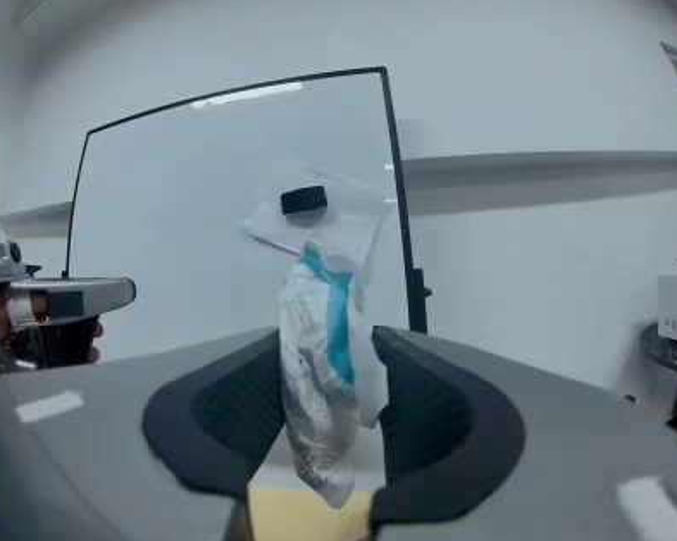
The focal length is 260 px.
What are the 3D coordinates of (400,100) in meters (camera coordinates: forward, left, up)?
(0.755, -0.220, 0.579)

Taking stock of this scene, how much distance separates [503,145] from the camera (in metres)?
0.71

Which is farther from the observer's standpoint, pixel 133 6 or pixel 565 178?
pixel 133 6

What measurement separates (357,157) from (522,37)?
1026 millimetres

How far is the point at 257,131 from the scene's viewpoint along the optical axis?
643 mm

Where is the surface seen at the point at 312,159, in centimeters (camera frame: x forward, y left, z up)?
(62.5, 6.8, 28.6)

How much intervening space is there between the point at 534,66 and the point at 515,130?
14.59 inches

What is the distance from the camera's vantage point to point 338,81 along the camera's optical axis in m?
0.61

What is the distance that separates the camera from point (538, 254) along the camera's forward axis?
852 millimetres

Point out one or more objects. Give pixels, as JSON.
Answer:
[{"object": "packet", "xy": [328, 383]}]

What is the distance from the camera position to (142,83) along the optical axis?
2.965 ft

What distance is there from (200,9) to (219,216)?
135.2cm

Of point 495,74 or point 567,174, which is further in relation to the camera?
point 567,174

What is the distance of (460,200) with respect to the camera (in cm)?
88.1

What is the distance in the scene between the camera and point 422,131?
2.450 feet

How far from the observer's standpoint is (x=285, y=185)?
634mm

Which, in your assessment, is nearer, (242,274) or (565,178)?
(242,274)

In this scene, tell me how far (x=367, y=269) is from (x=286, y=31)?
3.531ft
